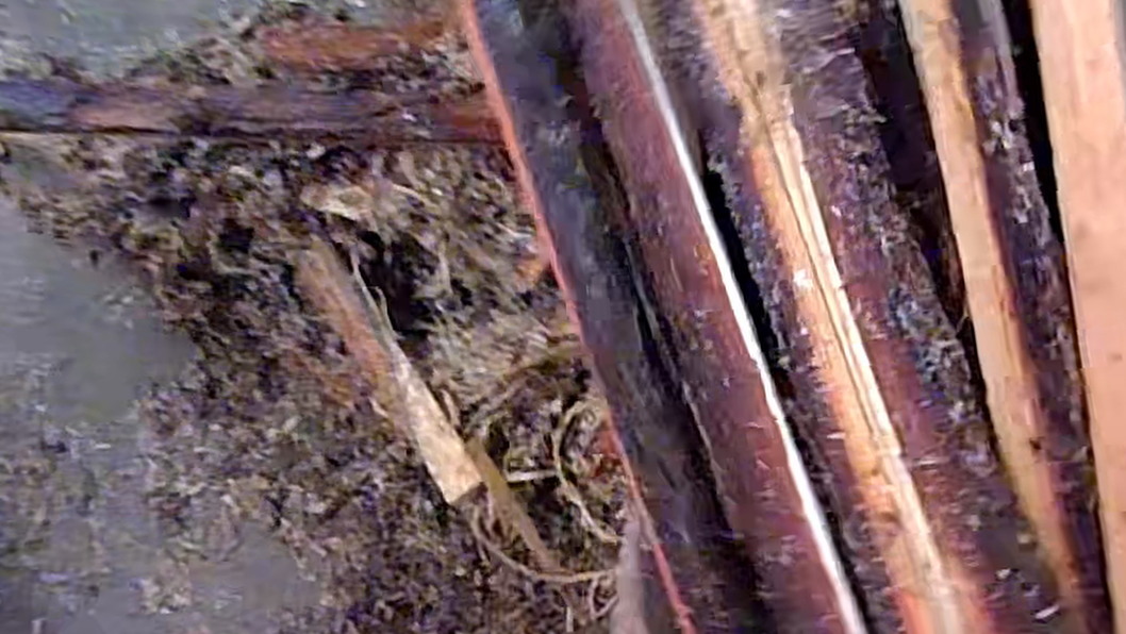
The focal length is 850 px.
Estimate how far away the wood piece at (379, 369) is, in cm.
30.8
